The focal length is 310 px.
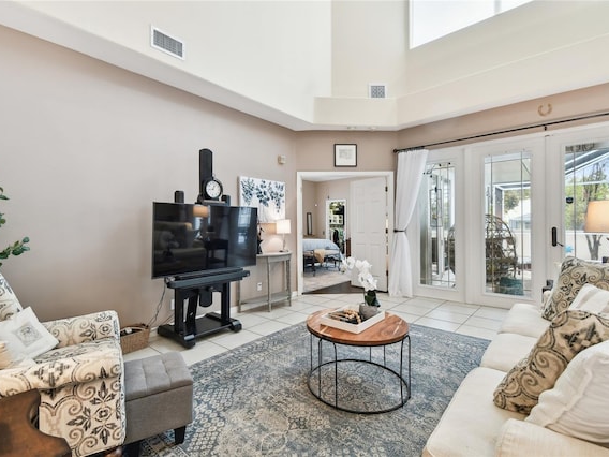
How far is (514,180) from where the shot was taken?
4382mm

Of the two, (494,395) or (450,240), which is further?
(450,240)

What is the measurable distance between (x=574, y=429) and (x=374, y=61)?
17.7 ft

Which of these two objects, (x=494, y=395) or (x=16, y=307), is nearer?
(x=494, y=395)

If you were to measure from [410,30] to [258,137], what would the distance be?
3.04m

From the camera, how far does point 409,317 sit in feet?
13.6

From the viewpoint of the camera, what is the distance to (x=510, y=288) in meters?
4.47

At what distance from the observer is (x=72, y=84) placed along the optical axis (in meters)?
2.88

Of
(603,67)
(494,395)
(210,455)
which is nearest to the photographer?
(494,395)

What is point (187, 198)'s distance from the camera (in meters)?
3.81

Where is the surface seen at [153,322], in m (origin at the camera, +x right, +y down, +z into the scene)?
(-1.75, 1.09, 3.49)

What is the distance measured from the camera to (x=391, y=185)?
532 cm

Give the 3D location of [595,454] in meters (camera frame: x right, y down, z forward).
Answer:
(0.81, 0.63, 0.87)

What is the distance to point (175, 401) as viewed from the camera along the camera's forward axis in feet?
5.61

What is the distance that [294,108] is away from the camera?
455 centimetres

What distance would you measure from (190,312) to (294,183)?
282 cm

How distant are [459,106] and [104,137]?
4510 mm

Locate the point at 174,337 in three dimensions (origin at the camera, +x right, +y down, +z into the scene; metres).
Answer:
(-1.43, 1.19, 3.30)

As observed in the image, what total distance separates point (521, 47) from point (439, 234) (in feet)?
8.93

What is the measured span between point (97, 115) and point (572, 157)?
555 cm

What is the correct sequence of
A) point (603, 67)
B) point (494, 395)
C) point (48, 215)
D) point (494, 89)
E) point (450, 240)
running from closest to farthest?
point (494, 395)
point (48, 215)
point (603, 67)
point (494, 89)
point (450, 240)

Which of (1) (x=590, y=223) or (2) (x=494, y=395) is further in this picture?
(1) (x=590, y=223)

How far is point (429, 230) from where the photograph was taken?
5.15 m
